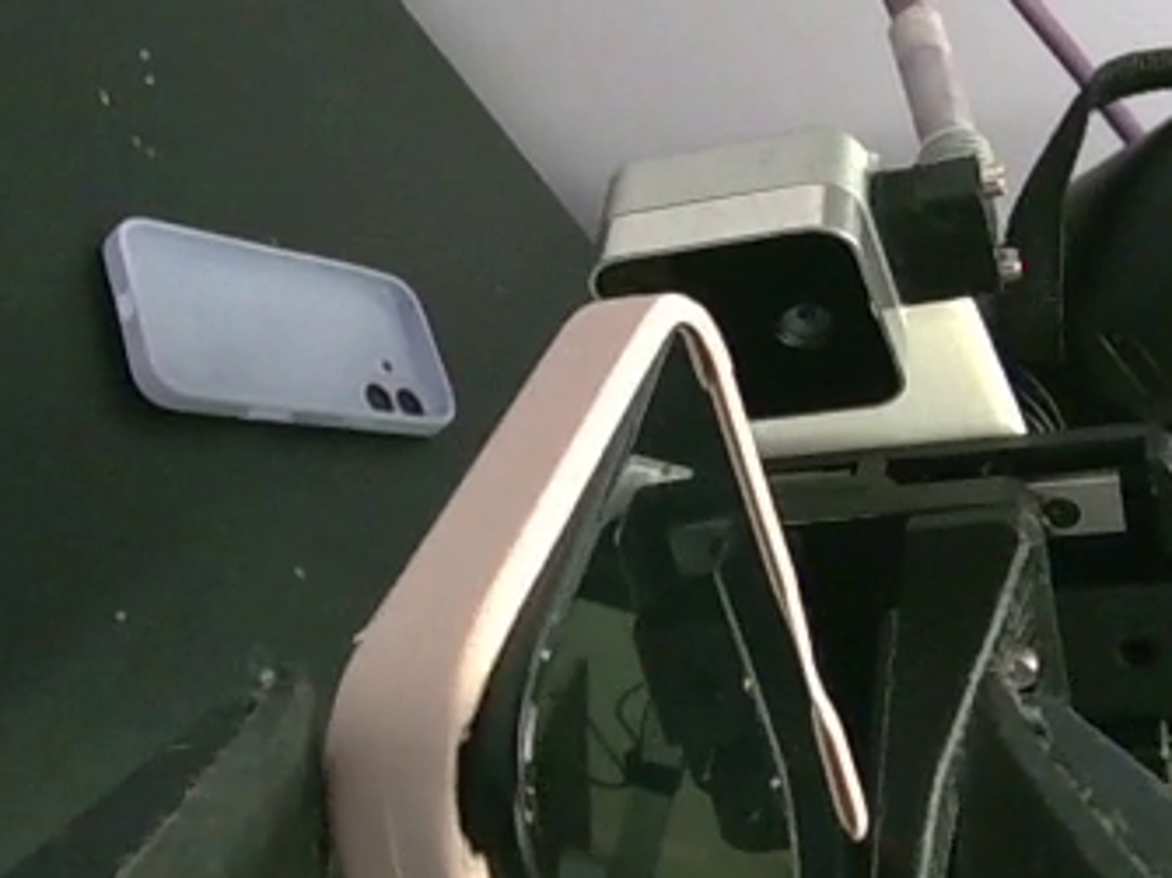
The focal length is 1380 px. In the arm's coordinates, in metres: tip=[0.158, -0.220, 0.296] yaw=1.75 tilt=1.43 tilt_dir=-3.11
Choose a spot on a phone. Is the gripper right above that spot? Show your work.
Phone: at (246, 330)
Where the gripper would land: (577, 802)
Offset right in the picture ≈ 0.066 m, ignoring height (the point only appears left of the landing spot because of the viewpoint)
Offset up in the picture ≈ 0.344 m
Picture right, in the arm's axes = (cos(yaw), sin(yaw)) = (cos(1.75), sin(1.75)) = (-0.178, 0.984)
Picture up, in the arm's axes = (-sin(yaw), cos(yaw)) = (-0.984, -0.178)
Move = offset right · picture right + offset up · picture up = 0.066 · (-0.178, 0.984) + 0.344 · (-0.984, -0.178) = (-0.350, 0.004) m
Goal = tip + move = (0.158, -0.220) + (-0.350, 0.004) = (-0.192, -0.216) m
Distance to move = √((-0.350)² + 0.004²) = 0.350 m
Lined up (within 0.02 m)? 0.350 ≥ 0.02, so no
